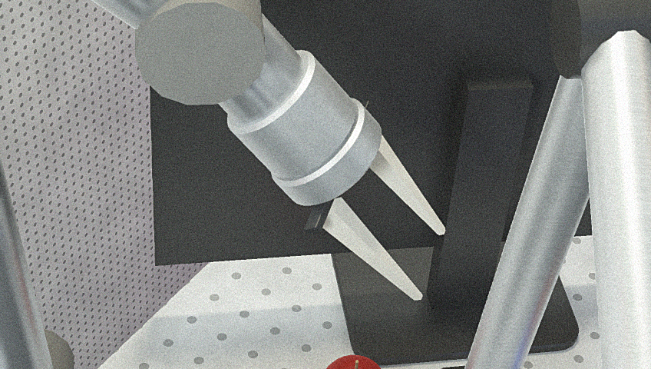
Operator: Which is the closer of the two, pixel (328,183) or pixel (502,132)? Answer in JSON.
Robot: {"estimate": "pixel (328,183)"}
Operator: Next: pixel (588,228) or pixel (31,231), which is closer to the camera? Answer in JSON.
Robot: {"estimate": "pixel (588,228)"}
Operator: Q: distance between pixel (252,177) and pixel (179,113) (inches)? Answer in JSON.
Robot: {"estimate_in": 3.9}
Operator: Is it more than 30 inches from the camera to pixel (470,41)? Answer in JSON.
Robot: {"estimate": true}
